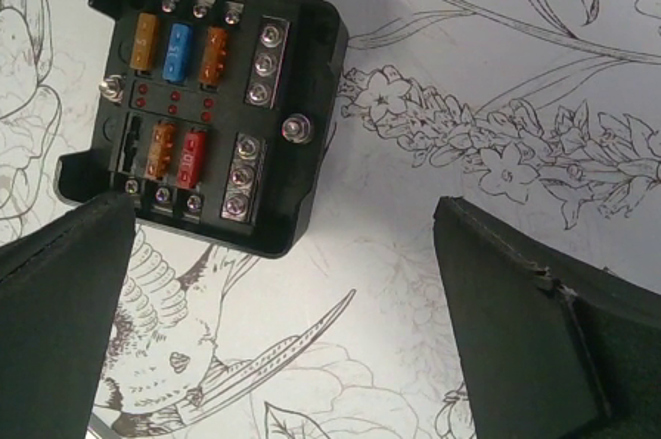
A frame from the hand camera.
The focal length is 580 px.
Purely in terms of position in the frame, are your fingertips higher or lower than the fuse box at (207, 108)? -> lower
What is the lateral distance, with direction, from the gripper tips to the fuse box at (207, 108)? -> 24 mm left
